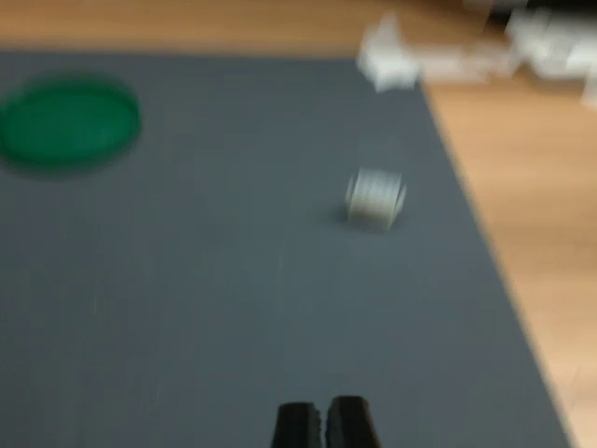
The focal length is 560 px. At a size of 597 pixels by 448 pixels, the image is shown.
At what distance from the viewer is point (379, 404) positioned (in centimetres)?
24.2

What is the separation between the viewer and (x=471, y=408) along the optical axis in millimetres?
244

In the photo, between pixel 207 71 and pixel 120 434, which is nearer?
pixel 120 434

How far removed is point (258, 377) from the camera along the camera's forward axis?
0.246 meters

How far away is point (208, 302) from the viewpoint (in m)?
0.271

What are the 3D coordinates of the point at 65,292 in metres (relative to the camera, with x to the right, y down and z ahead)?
(-0.110, 0.032, 0.269)

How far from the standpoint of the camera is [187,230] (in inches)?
11.87

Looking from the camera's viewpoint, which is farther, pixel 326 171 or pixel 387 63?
pixel 387 63

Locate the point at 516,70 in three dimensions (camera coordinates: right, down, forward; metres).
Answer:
(0.168, -0.120, 0.444)

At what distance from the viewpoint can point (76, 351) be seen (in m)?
0.248

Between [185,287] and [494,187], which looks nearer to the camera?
[185,287]

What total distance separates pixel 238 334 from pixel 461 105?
0.244 m

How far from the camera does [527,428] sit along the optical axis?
0.240 metres

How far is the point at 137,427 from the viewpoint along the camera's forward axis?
8.97 inches

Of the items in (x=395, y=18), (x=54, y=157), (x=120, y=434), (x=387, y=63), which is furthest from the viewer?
(x=395, y=18)

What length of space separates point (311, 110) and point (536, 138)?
0.153 metres

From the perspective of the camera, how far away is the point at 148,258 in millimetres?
287

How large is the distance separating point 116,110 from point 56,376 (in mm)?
184

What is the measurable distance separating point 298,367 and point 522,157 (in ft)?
0.703

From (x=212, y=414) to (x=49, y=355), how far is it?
76 mm

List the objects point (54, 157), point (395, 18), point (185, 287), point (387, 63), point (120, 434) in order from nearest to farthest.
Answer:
1. point (120, 434)
2. point (185, 287)
3. point (54, 157)
4. point (387, 63)
5. point (395, 18)

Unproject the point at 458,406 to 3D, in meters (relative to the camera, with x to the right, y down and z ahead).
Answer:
(0.068, 0.078, 0.245)

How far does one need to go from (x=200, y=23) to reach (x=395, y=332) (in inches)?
12.24
